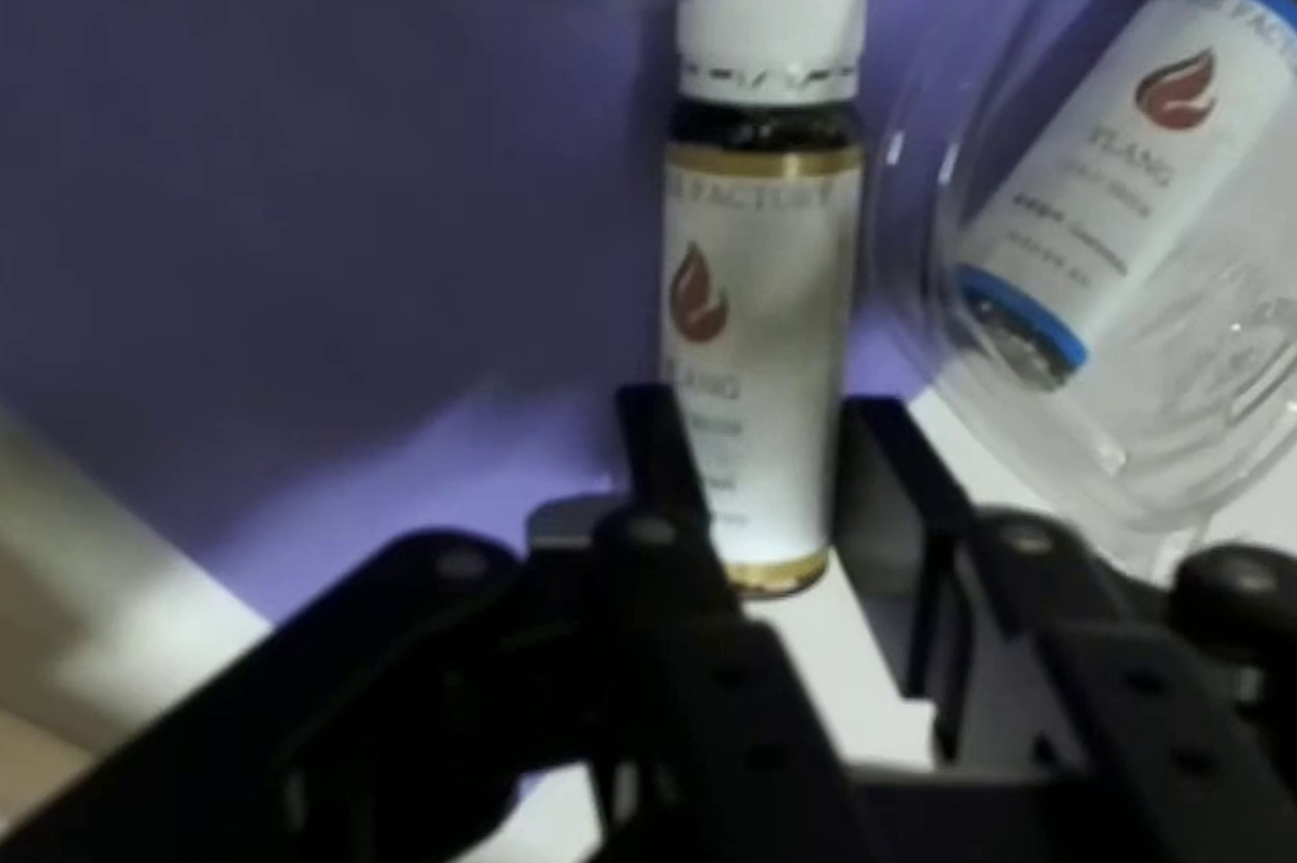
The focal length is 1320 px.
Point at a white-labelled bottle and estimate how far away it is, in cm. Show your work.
Position in the image: (763, 238)
Opposite edges: (660, 283), (854, 288)
Apparent size = √((854 − 660)² + (288 − 283)²) = 194 px
True size ≈ 2.3 cm
Distance from the camera = focal length × true size / apparent size = 1320 × 2.3 / 194 = 15.6 cm
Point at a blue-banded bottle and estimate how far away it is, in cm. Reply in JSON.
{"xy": [1168, 121], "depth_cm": 17.7}
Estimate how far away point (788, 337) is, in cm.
15.5
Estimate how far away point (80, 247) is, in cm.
14.6
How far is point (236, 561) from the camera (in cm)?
16.5
